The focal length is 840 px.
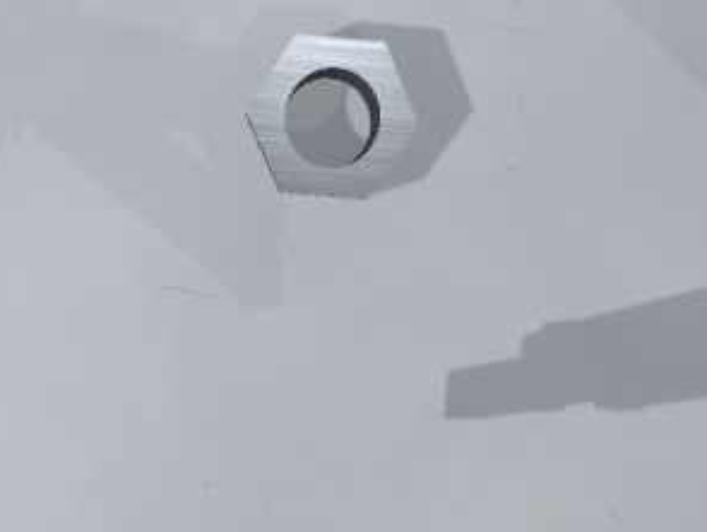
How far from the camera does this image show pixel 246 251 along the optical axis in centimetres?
20.1

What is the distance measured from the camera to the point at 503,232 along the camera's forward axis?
207mm

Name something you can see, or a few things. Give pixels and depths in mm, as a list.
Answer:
- nut (376, 95): 184 mm

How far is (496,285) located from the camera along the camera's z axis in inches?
8.19

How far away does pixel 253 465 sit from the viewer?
0.205 m

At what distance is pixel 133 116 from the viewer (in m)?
0.195

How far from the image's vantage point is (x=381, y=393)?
0.680ft

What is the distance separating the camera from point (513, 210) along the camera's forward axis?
207 millimetres

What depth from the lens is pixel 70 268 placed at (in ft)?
0.644
